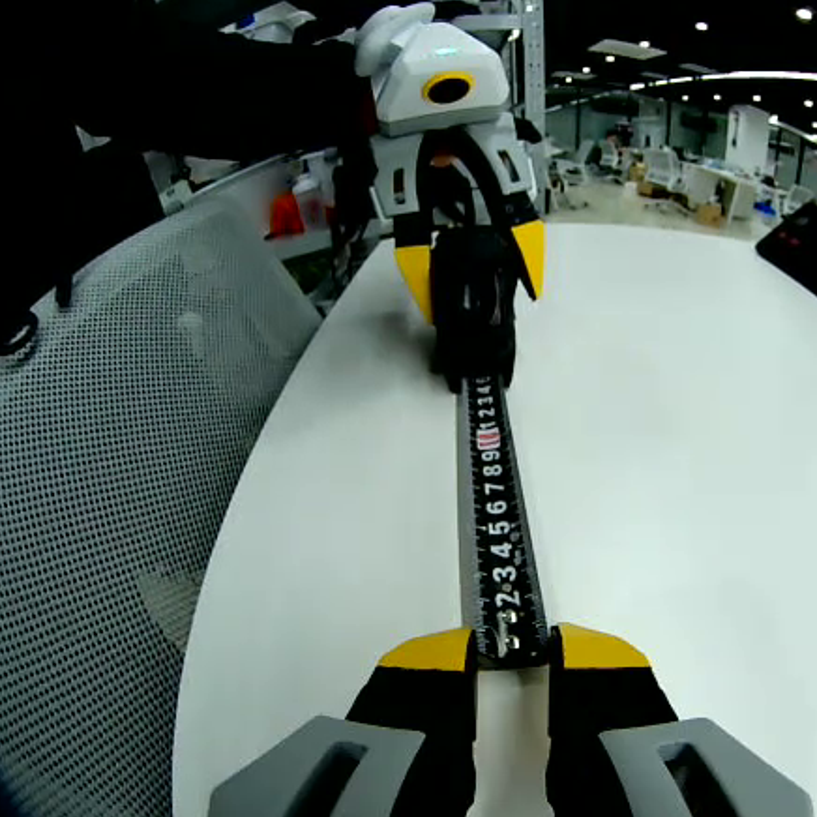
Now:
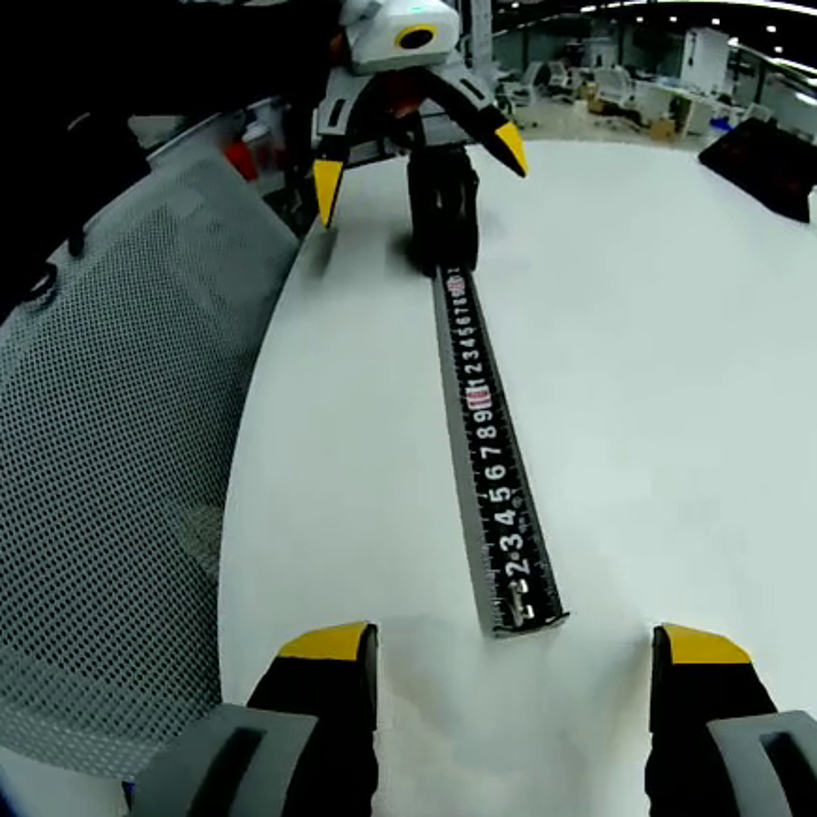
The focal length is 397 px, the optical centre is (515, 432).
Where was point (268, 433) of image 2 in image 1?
[241, 554]
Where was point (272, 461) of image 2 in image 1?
[240, 591]
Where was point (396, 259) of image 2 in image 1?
[415, 355]
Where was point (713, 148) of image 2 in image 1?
[770, 238]
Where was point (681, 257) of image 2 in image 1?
[741, 372]
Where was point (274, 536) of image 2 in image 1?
[232, 679]
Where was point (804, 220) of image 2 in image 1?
out of view
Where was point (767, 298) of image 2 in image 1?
out of view
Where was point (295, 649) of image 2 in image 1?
on the gripper
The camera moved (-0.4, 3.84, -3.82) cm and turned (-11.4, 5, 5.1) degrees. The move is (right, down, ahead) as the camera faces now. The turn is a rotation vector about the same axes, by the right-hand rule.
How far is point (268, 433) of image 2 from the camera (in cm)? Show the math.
Same point in image 1: (241, 554)
Lens distortion: too large to triangulate
Depth ≈ 18.1 cm
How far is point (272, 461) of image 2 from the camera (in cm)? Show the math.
Same point in image 1: (240, 591)
Lens distortion: too large to triangulate
Depth ≈ 17.1 cm
